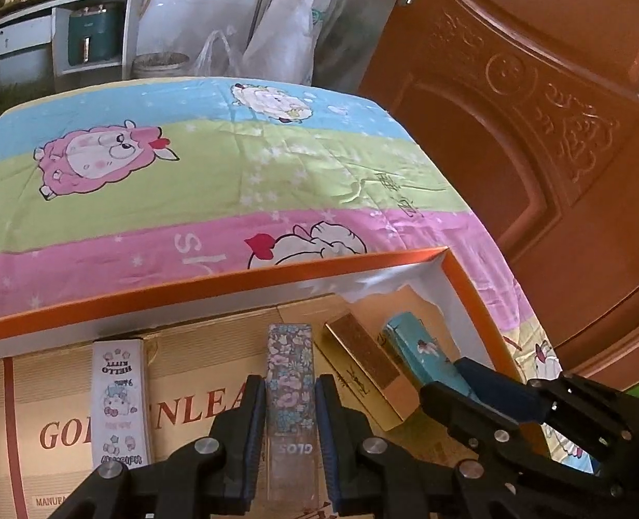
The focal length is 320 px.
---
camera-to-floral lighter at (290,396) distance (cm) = 11.3
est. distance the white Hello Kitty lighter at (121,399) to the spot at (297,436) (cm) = 7.0
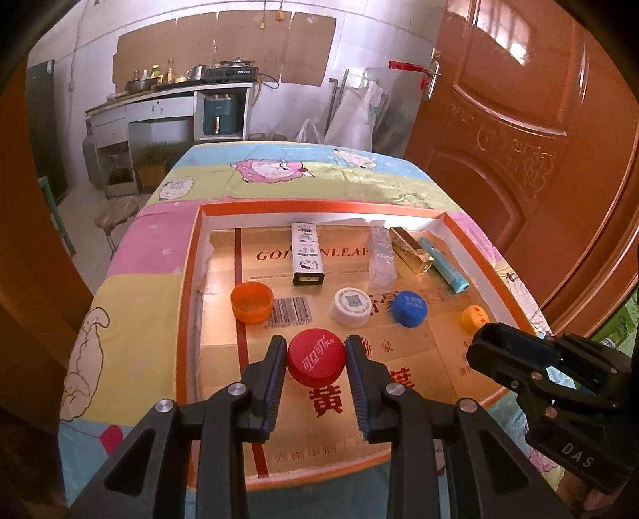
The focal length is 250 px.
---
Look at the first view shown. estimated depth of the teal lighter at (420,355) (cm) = 15.0
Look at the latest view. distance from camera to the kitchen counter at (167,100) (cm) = 94.4
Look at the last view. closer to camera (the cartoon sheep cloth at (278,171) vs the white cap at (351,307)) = white cap
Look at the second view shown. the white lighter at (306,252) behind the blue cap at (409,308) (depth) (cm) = 2.9
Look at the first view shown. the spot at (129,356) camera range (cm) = 11.0
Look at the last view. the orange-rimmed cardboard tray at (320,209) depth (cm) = 24.8
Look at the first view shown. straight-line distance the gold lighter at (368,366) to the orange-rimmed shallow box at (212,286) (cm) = 7.7
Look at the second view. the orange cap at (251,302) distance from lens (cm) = 16.3
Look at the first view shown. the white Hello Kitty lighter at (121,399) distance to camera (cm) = 9.7
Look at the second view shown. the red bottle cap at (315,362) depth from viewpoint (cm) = 11.1
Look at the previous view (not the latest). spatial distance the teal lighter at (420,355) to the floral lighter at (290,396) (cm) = 7.3
